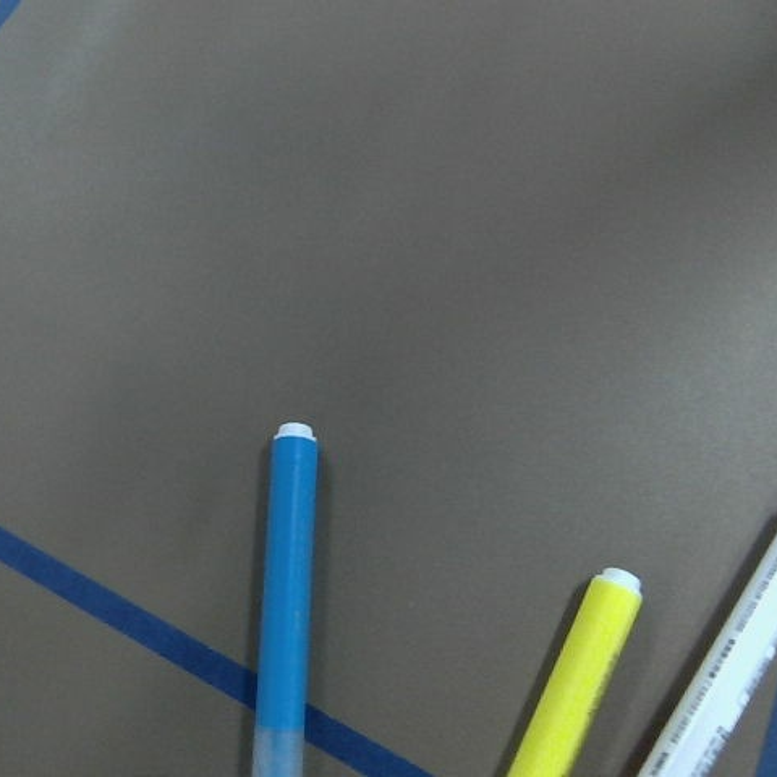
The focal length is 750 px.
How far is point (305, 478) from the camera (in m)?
0.246
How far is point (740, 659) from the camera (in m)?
0.223
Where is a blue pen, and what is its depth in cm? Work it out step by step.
Pixel: (290, 601)
Opposite edges: (262, 598), (310, 601)
Apparent size = sqrt((310 - 262)^2 + (601 - 598)^2) = 48 px
Physical size: about 1.5 cm
Depth = focal length * physical size / apparent size = 750 * 1.5 / 48 = 23.4 cm
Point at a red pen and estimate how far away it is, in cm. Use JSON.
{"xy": [747, 664], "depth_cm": 22.3}
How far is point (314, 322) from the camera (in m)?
0.276
